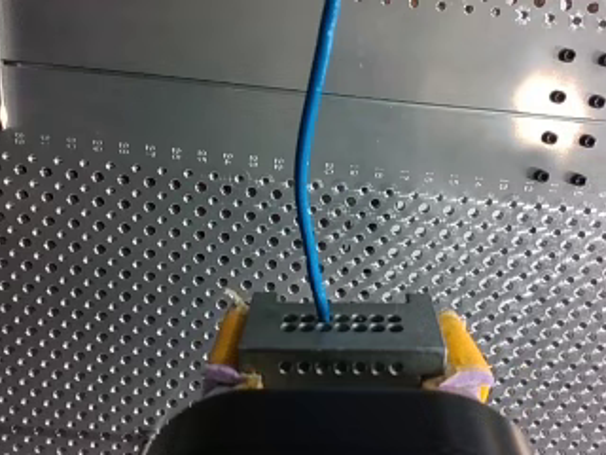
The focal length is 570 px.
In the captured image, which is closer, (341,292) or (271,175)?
(271,175)

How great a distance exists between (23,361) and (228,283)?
19.7 centimetres

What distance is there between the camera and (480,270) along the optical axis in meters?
0.467

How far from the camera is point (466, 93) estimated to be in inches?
16.86

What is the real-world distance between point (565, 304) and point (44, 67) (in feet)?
1.494

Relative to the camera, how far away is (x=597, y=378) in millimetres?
491

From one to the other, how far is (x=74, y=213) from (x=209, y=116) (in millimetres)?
136

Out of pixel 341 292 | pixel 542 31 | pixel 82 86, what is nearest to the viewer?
pixel 542 31

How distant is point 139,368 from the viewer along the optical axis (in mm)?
508

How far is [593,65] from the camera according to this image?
1.370 ft

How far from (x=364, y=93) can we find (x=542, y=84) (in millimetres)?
134

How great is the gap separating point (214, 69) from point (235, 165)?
73 millimetres

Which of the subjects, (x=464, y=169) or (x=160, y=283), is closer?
(x=464, y=169)

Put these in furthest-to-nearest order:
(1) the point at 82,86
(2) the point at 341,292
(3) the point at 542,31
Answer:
(2) the point at 341,292
(1) the point at 82,86
(3) the point at 542,31

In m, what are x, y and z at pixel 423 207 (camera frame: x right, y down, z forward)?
(0.098, -0.016, 0.459)

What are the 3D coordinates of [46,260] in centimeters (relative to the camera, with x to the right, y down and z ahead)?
(-21.0, 2.7, 48.2)

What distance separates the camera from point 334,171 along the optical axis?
0.450m

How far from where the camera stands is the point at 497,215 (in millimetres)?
458

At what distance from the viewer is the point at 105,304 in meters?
0.491

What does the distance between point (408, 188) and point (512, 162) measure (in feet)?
0.273

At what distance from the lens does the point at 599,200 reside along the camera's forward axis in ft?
1.462

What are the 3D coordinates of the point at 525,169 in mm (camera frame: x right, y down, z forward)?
(175, -45, 442)
